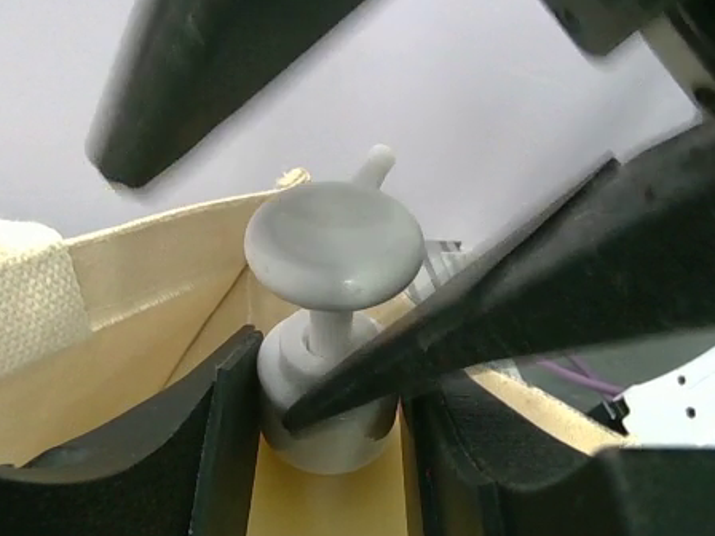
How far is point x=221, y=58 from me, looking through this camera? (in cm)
Close to 8.2 centimeters.

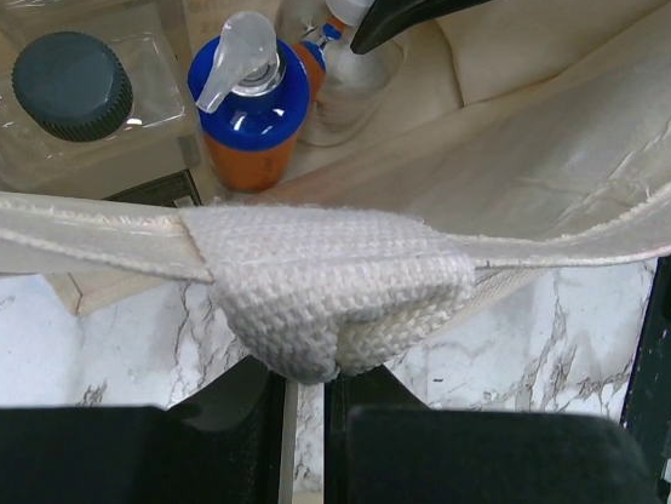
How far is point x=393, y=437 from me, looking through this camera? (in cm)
Close to 3.3 centimeters.

